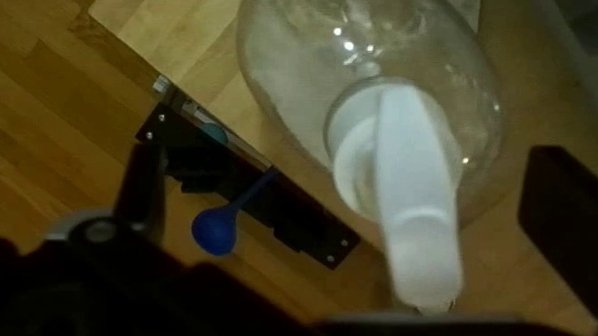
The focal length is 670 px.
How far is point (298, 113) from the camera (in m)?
0.199
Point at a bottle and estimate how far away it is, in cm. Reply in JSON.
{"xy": [369, 76], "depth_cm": 18.0}
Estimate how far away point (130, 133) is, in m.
1.452
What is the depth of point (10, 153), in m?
1.511
